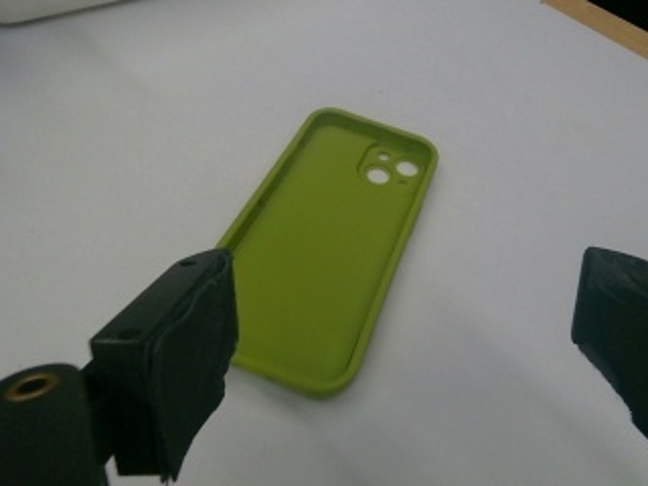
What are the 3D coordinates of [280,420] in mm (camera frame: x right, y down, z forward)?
(-16, 66, 166)

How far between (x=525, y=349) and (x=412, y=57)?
0.718 feet

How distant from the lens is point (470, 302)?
198 mm

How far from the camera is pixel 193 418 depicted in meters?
0.076

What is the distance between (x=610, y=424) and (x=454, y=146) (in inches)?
6.46

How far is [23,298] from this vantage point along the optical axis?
190mm

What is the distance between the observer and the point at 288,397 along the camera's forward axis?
171 millimetres

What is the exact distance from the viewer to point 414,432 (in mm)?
165

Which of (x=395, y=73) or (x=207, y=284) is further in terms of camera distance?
(x=395, y=73)

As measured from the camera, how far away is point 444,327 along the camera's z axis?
0.191 metres

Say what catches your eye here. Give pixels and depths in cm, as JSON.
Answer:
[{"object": "case", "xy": [329, 252], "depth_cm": 20.6}]

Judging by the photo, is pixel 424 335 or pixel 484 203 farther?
pixel 484 203

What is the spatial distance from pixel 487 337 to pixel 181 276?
0.484 ft

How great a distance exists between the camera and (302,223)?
21.5cm

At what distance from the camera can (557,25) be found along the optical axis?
353 mm

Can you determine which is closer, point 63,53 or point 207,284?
point 207,284

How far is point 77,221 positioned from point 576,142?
285 mm

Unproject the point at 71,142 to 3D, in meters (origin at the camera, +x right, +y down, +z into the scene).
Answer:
(-0.131, -0.052, 0.242)
